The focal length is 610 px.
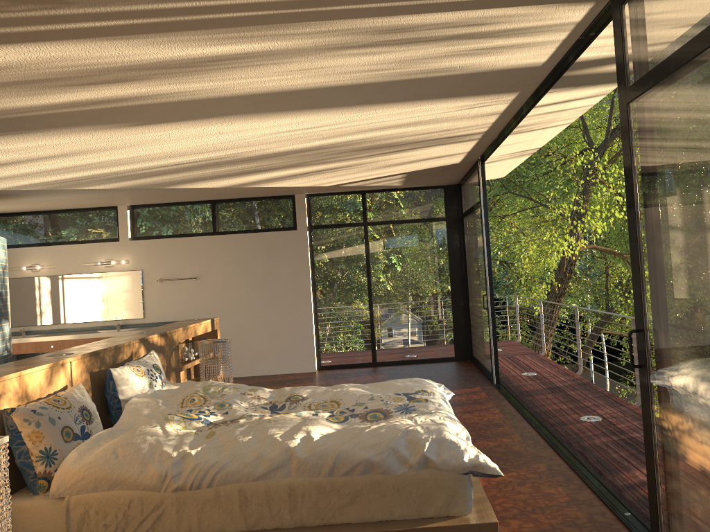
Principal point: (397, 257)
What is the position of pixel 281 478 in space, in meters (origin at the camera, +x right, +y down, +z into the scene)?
(-0.50, 0.95, 2.62)

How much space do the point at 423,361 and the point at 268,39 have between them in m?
6.72

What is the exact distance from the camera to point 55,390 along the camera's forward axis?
3111mm

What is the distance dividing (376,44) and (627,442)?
3.27 meters

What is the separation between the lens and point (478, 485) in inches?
116

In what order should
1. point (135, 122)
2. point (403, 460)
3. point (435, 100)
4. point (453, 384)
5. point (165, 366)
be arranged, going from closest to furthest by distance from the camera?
1. point (403, 460)
2. point (135, 122)
3. point (435, 100)
4. point (165, 366)
5. point (453, 384)

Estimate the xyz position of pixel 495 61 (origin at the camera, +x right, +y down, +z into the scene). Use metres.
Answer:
(0.53, -1.05, 3.29)

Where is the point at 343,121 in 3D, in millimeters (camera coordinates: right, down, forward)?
(-340, -848, 3840)

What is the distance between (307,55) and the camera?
8.57ft

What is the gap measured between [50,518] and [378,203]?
255 inches

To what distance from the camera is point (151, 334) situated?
4539mm

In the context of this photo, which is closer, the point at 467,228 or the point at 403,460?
the point at 403,460

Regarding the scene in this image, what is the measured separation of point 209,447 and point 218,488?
0.72 ft

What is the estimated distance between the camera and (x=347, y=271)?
8.62 meters

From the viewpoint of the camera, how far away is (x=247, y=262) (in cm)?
850

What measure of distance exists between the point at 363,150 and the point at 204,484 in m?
2.97

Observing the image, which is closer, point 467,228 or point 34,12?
point 34,12

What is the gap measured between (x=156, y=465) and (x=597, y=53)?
10.5ft

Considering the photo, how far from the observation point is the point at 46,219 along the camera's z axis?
8545 mm

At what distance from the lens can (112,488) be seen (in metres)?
2.60

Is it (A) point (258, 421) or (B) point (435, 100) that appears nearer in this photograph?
(A) point (258, 421)

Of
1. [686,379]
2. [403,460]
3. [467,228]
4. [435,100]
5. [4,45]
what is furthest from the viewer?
[467,228]

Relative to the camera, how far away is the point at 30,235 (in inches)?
336
